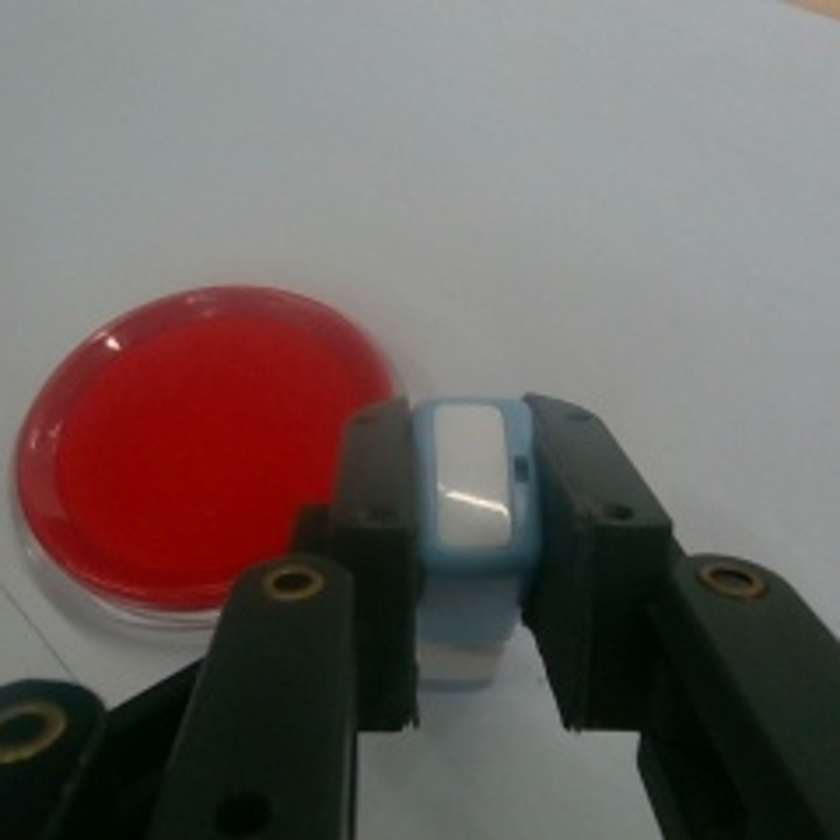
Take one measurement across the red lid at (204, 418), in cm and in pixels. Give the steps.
Real size: about 7.4 cm
Edge pixels: (70, 575), (307, 299)
Size in the image = sqrt((307 - 70)^2 + (575 - 299)^2) = 364 px
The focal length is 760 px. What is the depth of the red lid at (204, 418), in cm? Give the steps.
Distance = focal length * real size / size in the image = 760 * 7.4 / 364 = 15.5 cm
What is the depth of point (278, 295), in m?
0.169
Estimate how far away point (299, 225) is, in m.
0.207
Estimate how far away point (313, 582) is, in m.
0.071
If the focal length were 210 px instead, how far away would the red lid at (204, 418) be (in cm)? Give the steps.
Distance = focal length * real size / size in the image = 210 * 7.4 / 364 = 4.3 cm
